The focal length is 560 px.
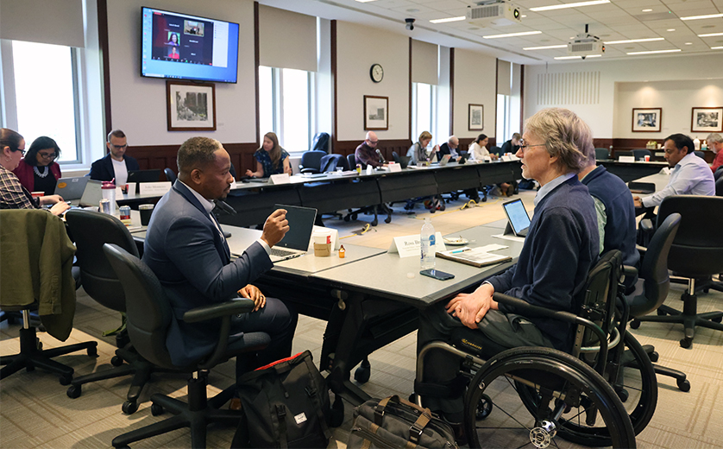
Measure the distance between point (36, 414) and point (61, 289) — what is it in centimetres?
61

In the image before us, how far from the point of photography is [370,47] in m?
10.9

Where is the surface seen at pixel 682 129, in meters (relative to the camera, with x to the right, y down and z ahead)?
(8.82, -2.62, 15.40)

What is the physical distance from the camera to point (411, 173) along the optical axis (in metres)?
8.48

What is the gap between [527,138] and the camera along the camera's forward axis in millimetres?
2176

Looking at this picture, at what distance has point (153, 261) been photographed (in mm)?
2213

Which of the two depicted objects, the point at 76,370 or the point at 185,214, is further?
the point at 76,370

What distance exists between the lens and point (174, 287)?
2.21m

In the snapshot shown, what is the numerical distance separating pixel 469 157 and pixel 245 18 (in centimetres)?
523

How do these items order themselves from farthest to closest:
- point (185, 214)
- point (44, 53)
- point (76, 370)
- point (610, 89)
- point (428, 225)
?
point (610, 89) → point (44, 53) → point (76, 370) → point (428, 225) → point (185, 214)

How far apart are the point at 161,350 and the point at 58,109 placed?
6148 millimetres

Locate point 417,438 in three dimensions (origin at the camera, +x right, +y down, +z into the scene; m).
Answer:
(0.19, 0.73, 1.92)

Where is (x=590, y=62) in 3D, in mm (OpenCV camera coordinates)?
(6513, -4600, 15914)

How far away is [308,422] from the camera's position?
2199 mm

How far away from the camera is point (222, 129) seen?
8.59m

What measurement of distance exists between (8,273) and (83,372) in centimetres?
71

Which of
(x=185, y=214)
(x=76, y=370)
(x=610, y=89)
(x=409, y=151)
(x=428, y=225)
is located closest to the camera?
(x=185, y=214)

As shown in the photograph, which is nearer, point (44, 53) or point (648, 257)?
point (648, 257)

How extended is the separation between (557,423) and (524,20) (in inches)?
363

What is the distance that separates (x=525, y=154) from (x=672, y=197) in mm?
1892

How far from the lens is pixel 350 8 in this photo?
8.99 metres

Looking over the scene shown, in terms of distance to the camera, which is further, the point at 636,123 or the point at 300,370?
the point at 636,123

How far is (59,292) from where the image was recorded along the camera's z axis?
2850 mm
